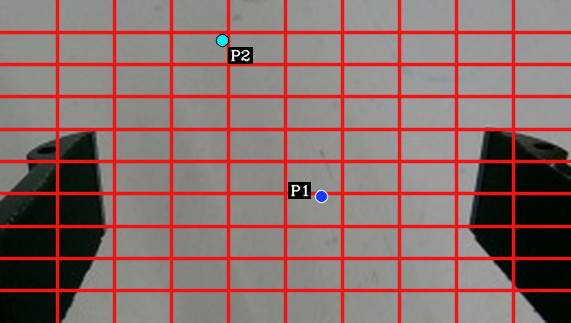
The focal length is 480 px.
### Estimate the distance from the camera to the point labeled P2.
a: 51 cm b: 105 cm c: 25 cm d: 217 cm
c

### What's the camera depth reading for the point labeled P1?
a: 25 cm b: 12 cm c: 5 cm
a

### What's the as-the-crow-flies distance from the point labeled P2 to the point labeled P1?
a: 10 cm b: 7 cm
a

